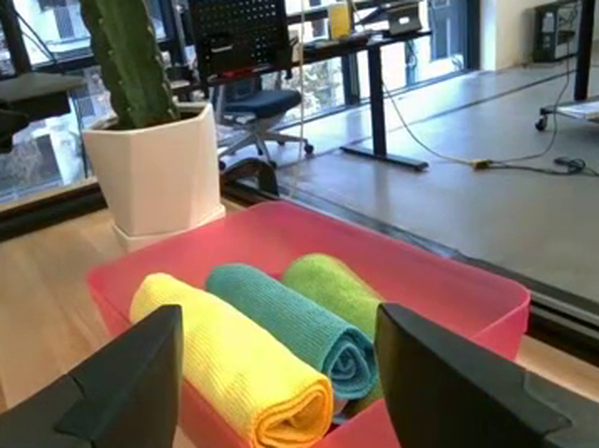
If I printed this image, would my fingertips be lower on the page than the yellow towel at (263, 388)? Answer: No.
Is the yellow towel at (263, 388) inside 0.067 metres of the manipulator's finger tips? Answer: No.
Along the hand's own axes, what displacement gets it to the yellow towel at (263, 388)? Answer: Right: 0.006 metres / down: 0.097 metres / forward: 0.112 metres.
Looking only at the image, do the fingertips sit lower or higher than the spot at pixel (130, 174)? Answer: Lower.
